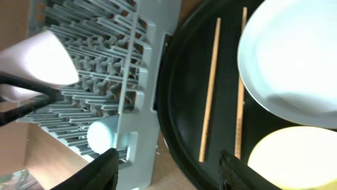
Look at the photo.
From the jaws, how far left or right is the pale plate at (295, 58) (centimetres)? 16.9cm right
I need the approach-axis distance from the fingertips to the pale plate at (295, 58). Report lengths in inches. Roughly 6.1in
